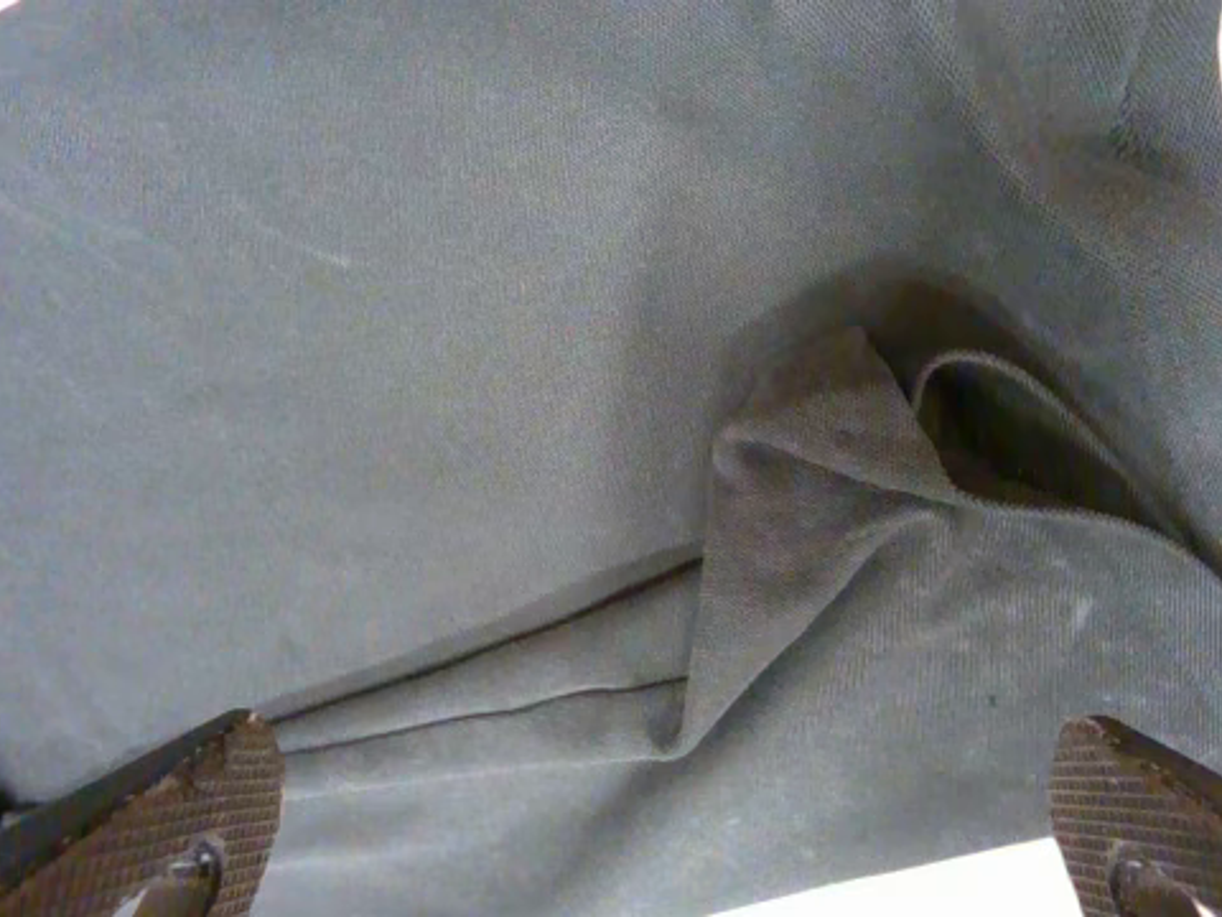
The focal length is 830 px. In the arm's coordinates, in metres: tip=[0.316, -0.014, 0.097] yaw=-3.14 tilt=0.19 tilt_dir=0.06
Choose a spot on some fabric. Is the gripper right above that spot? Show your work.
Fabric: pixel (347, 278)
Spot straight below the gripper: (755, 413)
Offset right in the picture ≈ -0.100 m
Offset up in the picture ≈ 0.025 m
Picture right, in the arm's axes = (cos(yaw), sin(yaw)) = (cos(-3.14), sin(-3.14)) = (-1.000, -0.002)
Picture up, in the arm's axes = (-sin(yaw), cos(yaw)) = (0.002, -1.000)
Move = offset right × picture right + offset up × picture up = -0.100 × (-1.000, -0.002) + 0.025 × (0.002, -1.000) = (0.100, -0.025) m
Target = tip + move = (0.316, -0.014) + (0.100, -0.025) = (0.416, -0.039) m
Distance to move = √(0.100² + (-0.025)²) = 0.103 m
Lined up (within 0.02 m)? 0.103 ≥ 0.02, so no
